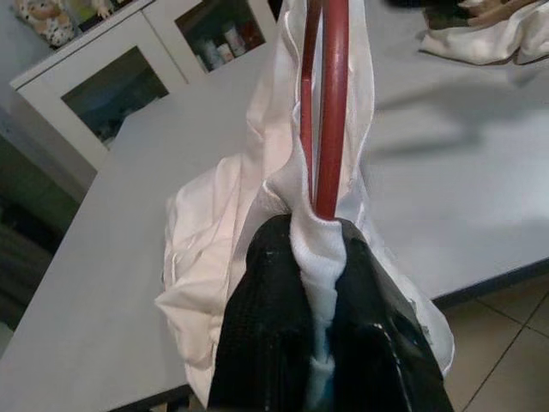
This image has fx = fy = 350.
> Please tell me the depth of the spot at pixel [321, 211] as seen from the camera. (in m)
0.069 metres.
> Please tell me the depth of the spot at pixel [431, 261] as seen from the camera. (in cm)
24.5 centimetres.
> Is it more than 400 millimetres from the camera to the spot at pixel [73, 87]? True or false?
True.
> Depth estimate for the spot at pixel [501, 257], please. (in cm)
22.7 centimetres.
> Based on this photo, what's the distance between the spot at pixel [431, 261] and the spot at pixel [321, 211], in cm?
20.6 centimetres.
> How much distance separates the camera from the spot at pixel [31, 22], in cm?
107.0 centimetres.
